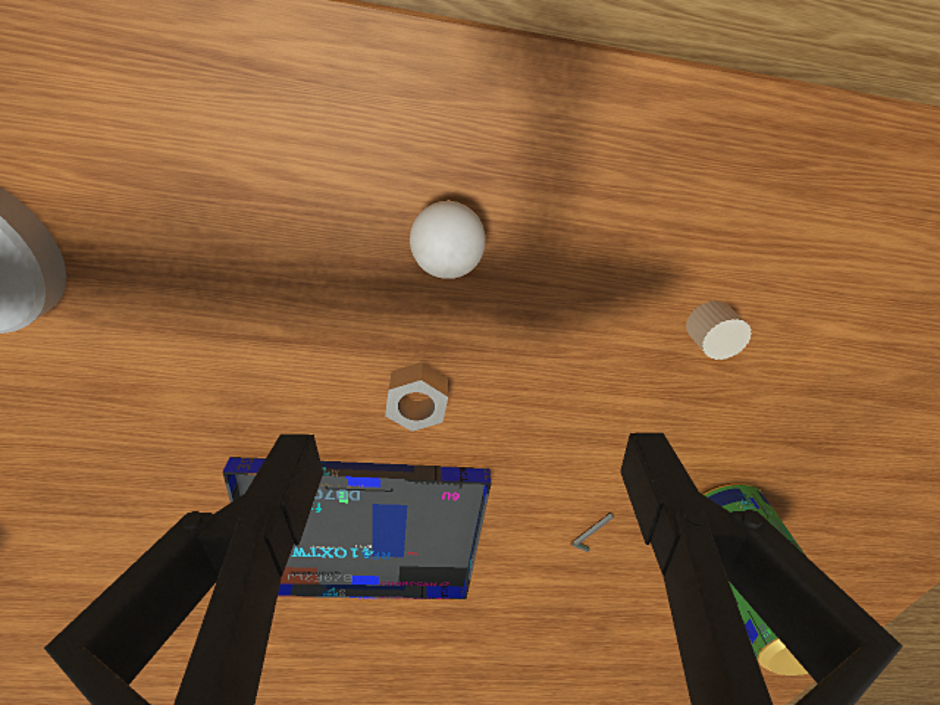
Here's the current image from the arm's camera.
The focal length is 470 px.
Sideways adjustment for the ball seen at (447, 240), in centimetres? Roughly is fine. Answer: 1 centimetre left
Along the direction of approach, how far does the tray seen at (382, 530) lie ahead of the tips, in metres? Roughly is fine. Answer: 0.14 metres
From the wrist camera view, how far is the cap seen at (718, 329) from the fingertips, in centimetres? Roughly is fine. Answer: 20 centimetres
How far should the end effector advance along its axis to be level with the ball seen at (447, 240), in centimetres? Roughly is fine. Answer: 11 centimetres
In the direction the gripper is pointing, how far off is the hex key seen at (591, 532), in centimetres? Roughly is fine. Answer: 15 centimetres
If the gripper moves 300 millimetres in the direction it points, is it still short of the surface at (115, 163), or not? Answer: no
